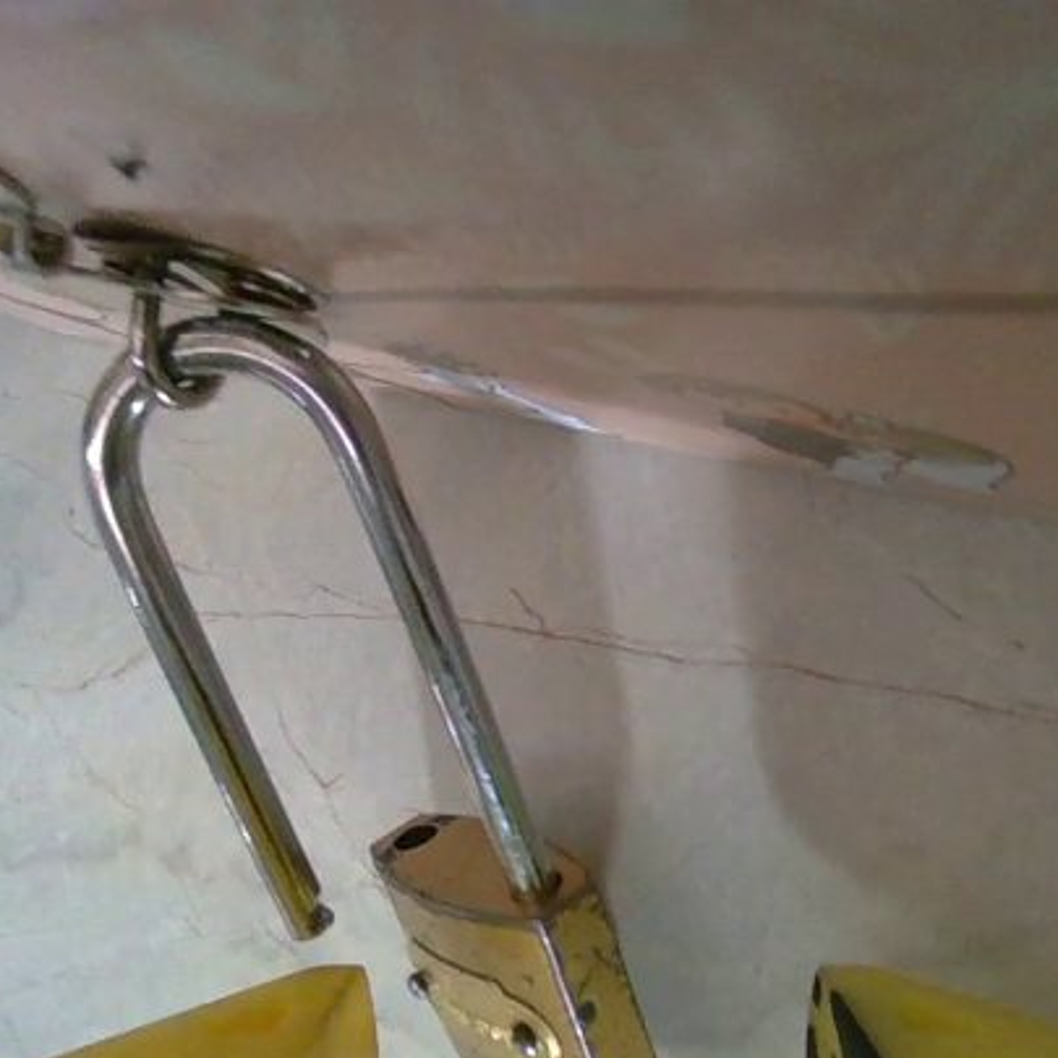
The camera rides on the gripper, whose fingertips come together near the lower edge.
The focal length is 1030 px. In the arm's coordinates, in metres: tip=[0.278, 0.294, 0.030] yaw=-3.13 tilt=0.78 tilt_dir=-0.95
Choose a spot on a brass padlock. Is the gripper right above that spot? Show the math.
Brass padlock: pixel (521, 1007)
Spot straight below the gripper: (589, 1017)
Gap right in the picture ≈ -0.005 m
Gap up in the picture ≈ 0.001 m
Picture right, in the arm's axes = (cos(yaw), sin(yaw)) = (cos(-3.13), sin(-3.13)) = (-1.000, -0.012)
Picture up, in the arm's axes = (-sin(yaw), cos(yaw)) = (0.012, -1.000)
Move = gap right × picture right + gap up × picture up = -0.005 × (-1.000, -0.012) + 0.001 × (0.012, -1.000) = (0.005, -0.001) m
Goal = tip + move = (0.278, 0.294) + (0.005, -0.001) = (0.283, 0.293) m
Length of the move = √(0.005² + (-0.001)²) = 0.005 m
Lined up (within 0.02 m)? 0.005 < 0.02, so yes
